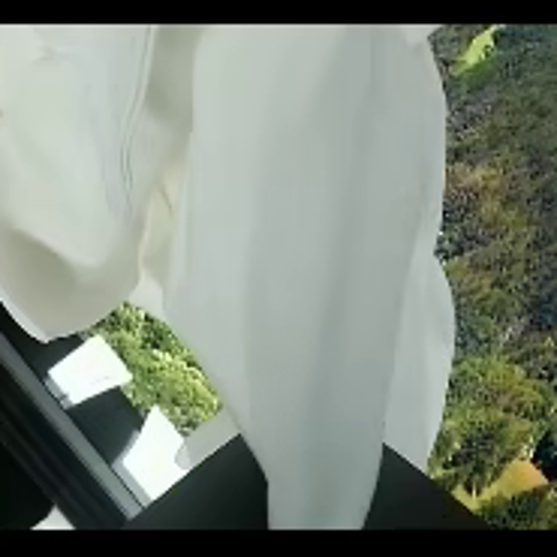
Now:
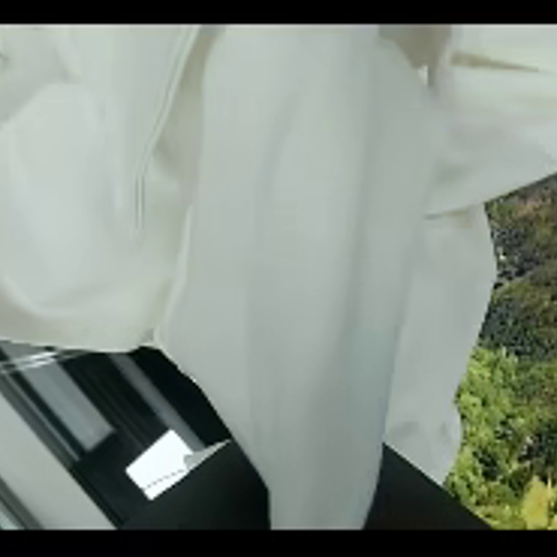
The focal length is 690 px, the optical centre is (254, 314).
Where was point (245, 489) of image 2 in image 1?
on the gripper
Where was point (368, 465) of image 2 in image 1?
on the gripper
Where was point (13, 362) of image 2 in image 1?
out of view
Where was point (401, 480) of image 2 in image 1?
on the gripper
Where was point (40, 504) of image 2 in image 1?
out of view
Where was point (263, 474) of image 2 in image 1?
on the gripper
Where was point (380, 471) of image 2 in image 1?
on the gripper
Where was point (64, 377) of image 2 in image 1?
out of view
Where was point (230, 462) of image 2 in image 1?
on the gripper
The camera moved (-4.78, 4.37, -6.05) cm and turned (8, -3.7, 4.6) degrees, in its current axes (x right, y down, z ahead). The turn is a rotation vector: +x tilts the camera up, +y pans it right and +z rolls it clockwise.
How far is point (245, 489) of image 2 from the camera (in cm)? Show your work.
In image 1: it moves with the camera, so can't triangulate
Estimated depth: about 11.5 cm
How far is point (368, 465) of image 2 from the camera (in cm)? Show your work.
In image 1: it moves with the camera, so can't triangulate
Estimated depth: about 12.4 cm
